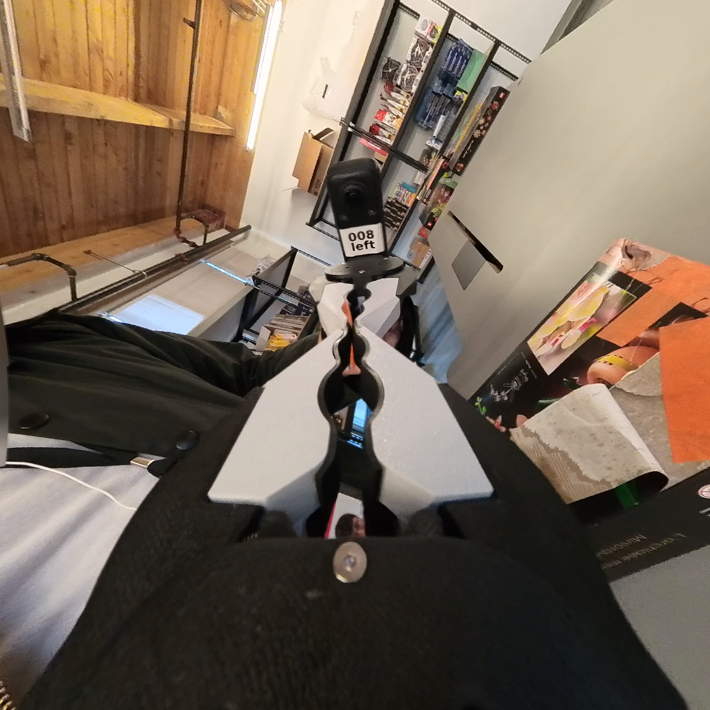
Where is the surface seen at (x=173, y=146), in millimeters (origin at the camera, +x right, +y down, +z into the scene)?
(-2100, -2418, 3456)

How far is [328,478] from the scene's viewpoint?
0.074 metres

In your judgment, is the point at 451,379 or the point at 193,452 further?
the point at 451,379

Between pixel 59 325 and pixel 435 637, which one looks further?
pixel 59 325

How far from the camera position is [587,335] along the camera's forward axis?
24.5cm

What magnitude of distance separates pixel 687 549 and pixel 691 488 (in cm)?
6.5

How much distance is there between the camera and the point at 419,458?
0.072 metres

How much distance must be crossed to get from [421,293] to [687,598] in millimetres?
4123

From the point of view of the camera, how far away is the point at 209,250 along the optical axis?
372.9 cm

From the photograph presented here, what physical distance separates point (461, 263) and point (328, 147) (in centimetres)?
355.1

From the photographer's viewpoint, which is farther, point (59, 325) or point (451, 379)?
point (451, 379)

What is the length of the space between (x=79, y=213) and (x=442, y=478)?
3891 mm

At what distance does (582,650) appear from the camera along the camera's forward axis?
41 mm

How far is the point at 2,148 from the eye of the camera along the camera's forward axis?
1991mm

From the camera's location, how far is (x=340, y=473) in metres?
0.372

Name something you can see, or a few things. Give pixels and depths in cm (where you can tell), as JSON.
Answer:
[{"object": "box", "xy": [576, 345], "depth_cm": 25.1}, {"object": "strip", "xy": [353, 363]}]

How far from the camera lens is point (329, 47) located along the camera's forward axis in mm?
3478

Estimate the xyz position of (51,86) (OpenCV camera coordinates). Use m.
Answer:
(-2.099, -1.856, 2.060)
